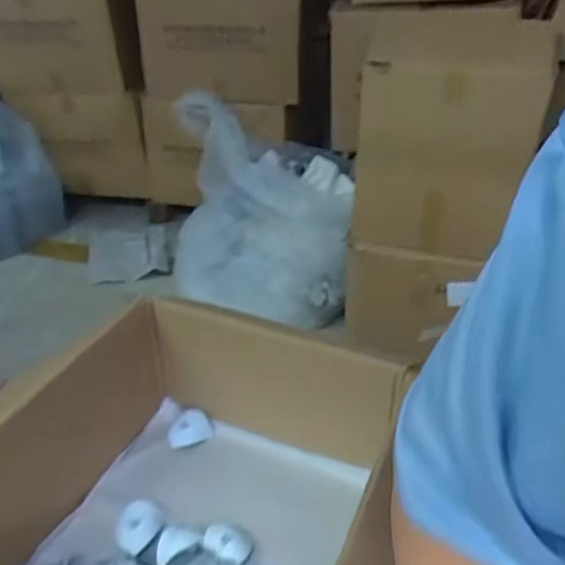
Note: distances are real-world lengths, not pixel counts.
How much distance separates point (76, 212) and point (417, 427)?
7.381 feet

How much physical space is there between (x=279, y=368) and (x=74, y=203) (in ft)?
6.071

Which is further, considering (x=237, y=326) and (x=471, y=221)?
(x=471, y=221)

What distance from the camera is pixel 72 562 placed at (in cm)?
65.8

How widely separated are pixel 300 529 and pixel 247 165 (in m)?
1.131

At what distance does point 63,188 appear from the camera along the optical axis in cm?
225.0

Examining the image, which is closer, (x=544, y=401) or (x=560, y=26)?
(x=544, y=401)

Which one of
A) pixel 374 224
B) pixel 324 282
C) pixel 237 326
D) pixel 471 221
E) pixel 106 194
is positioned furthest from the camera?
pixel 106 194

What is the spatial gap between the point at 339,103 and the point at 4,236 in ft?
4.496

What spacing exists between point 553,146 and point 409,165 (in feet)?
3.491

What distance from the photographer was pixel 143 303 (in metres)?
0.752

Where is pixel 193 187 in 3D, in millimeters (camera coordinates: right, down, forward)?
(-312, -330, 2024)

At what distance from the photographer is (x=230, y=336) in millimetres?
714

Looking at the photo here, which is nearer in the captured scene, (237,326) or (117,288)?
(237,326)

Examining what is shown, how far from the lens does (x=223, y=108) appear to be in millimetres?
1791

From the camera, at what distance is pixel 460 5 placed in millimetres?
1452

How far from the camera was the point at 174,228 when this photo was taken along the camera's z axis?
6.894ft

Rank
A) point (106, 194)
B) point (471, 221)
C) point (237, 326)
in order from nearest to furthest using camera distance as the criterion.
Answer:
1. point (237, 326)
2. point (471, 221)
3. point (106, 194)

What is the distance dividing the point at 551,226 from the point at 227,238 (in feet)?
4.899

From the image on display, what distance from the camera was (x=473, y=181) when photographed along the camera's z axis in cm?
120.5

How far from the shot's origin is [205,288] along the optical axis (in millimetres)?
1565

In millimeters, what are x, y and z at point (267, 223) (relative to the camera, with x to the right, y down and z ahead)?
(-40, -159, 1550)

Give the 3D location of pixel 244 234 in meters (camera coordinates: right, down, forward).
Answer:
(-0.100, -0.128, 1.534)
